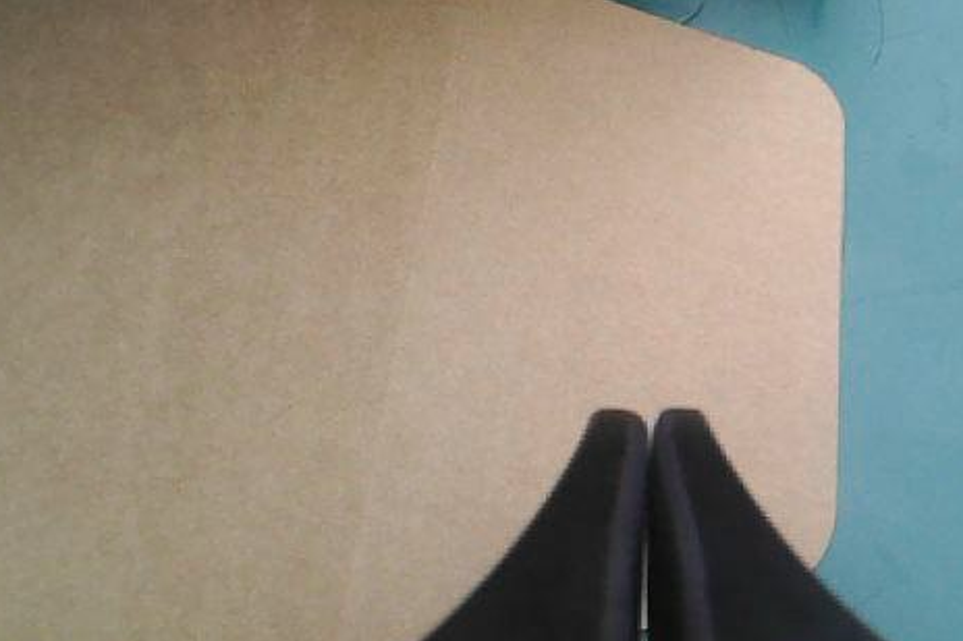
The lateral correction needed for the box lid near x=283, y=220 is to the left.
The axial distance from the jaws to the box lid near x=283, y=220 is 12.5 centimetres.
